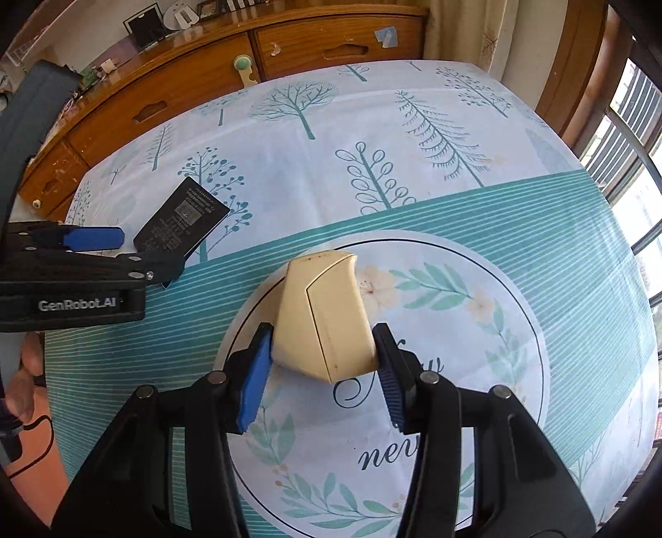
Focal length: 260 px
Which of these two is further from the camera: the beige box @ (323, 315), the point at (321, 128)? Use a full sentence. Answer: Of the beige box @ (323, 315) and the point at (321, 128), the one sitting further away is the point at (321, 128).
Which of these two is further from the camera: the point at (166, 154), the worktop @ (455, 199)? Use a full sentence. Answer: Of the point at (166, 154) and the worktop @ (455, 199), the one sitting further away is the point at (166, 154).
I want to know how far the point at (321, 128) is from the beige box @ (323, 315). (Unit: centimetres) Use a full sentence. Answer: distance from the point at (321, 128) to the beige box @ (323, 315) is roughly 17.0 centimetres
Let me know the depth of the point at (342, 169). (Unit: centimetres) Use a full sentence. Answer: The point at (342, 169) sits 18.1 centimetres from the camera.
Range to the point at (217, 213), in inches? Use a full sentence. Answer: Seen from the camera, the point at (217, 213) lies at a depth of 6.8 inches.
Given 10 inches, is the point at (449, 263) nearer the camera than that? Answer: yes
